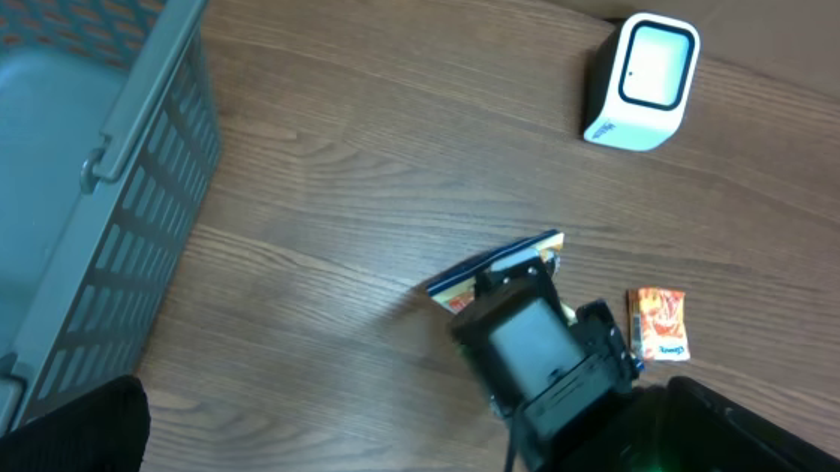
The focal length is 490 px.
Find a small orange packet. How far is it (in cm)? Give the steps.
Position in the image: (656, 304)
Endpoints: (655, 288), (661, 360)
Span in pixels = √((661 - 655)² + (360 - 288)²) = 72 px
Real span ≈ 7.4 cm
Distance = focal length · real span / span in pixels = 490 · 7.4 / 72 = 50.4 cm
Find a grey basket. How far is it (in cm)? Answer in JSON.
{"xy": [68, 132], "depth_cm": 47.3}
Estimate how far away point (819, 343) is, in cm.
56.2
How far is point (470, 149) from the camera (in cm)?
54.4
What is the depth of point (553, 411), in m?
0.258
